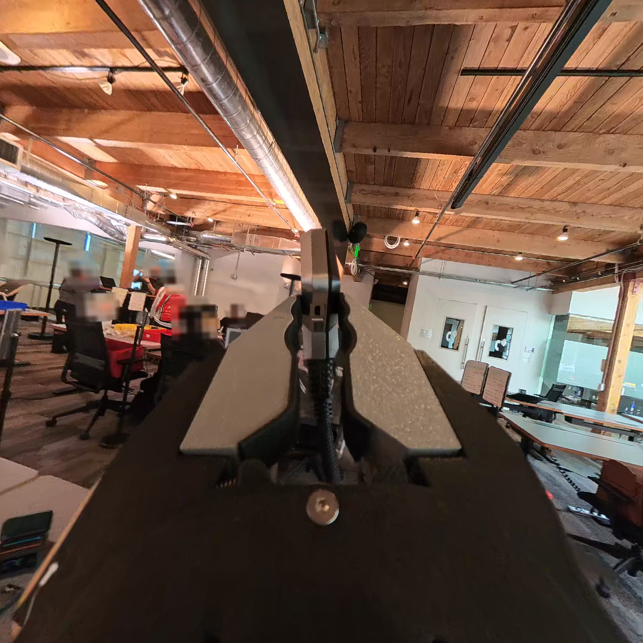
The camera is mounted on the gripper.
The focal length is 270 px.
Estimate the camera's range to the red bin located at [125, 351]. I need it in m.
2.478 meters
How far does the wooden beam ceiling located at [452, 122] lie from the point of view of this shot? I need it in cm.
259.0 centimeters
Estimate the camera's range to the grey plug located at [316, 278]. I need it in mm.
129 millimeters
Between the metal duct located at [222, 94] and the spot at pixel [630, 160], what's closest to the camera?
the metal duct located at [222, 94]
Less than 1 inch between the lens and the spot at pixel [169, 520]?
no
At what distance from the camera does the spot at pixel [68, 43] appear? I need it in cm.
204.5 centimeters
